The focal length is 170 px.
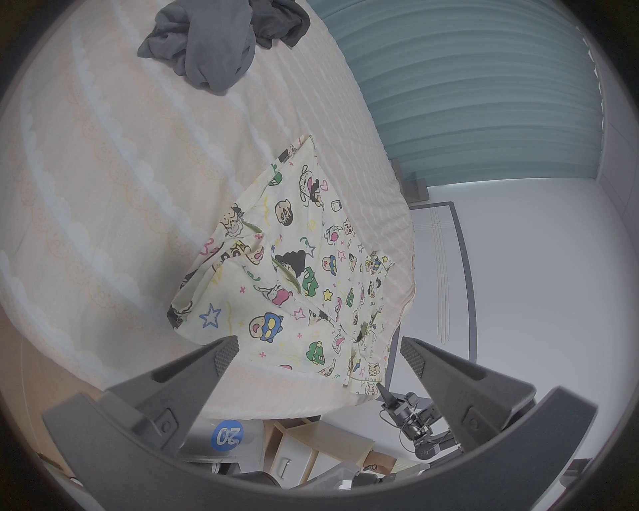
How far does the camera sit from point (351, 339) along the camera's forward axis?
1.349 ft

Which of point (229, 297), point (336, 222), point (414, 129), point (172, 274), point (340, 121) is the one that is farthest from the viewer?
point (414, 129)

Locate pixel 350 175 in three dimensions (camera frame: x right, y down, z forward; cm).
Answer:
(9.4, -23.5, 47.5)

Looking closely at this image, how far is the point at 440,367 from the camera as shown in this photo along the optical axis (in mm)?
56

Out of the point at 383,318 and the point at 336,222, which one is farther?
the point at 383,318

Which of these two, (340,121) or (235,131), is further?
(340,121)

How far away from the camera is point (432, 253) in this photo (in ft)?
3.497

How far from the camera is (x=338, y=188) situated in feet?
1.317

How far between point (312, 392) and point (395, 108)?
1.715 meters

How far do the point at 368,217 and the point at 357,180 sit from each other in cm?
12.8

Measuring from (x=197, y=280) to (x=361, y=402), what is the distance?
0.689 m

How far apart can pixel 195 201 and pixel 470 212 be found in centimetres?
167.9

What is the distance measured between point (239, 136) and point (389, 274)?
2.112 ft

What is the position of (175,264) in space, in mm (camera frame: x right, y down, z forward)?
(-130, 8, 129)

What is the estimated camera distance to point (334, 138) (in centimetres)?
41.0

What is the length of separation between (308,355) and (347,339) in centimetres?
16.6

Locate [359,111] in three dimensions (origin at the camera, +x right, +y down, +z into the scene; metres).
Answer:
(0.203, -0.711, 0.682)

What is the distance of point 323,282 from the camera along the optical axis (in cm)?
32.1

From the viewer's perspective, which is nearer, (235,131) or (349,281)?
(235,131)

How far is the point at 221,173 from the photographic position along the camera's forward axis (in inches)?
6.58

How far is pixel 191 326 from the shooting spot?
11.7 cm

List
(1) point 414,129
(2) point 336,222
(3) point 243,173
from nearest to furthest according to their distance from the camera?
(3) point 243,173, (2) point 336,222, (1) point 414,129

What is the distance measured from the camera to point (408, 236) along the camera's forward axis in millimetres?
832
